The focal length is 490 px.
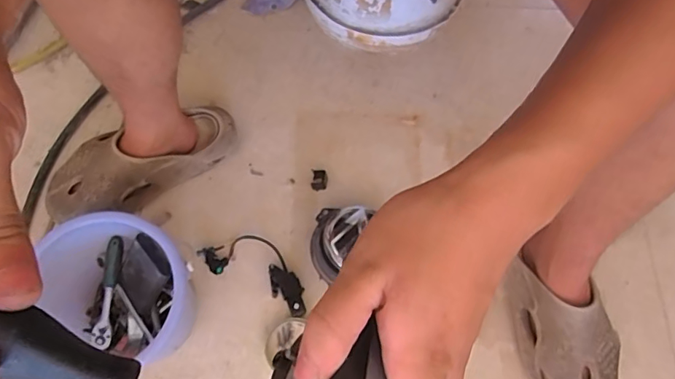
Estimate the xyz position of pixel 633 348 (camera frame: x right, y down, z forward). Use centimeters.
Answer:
(43.5, 23.4, 71.5)

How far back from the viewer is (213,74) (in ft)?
2.818

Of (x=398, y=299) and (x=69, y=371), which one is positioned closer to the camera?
(x=69, y=371)

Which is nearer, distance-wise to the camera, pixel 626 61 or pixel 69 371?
pixel 69 371

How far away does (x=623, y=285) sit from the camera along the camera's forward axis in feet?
2.441

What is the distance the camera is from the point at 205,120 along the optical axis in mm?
779

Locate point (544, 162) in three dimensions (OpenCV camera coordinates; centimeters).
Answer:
(9.1, -1.2, 21.4)

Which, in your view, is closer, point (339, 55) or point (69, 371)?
point (69, 371)

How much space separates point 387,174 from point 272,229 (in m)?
0.210

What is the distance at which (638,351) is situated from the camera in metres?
0.713

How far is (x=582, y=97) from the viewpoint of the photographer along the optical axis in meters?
0.221

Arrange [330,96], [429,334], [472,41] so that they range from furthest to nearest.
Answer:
[472,41] → [330,96] → [429,334]

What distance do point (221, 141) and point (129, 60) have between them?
28.8cm

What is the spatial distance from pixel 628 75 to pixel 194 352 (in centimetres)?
63.2

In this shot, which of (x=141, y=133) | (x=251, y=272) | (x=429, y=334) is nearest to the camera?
(x=429, y=334)

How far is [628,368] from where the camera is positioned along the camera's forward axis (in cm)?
70.9

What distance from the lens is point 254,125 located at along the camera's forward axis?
2.719ft

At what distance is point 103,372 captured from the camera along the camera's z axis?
0.561 feet

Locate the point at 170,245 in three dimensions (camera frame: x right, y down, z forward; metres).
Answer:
(-0.198, 0.066, 0.579)

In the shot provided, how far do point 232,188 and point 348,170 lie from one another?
0.622 feet

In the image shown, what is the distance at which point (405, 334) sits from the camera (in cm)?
20.1

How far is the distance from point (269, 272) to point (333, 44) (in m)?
0.435

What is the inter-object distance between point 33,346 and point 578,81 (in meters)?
0.243
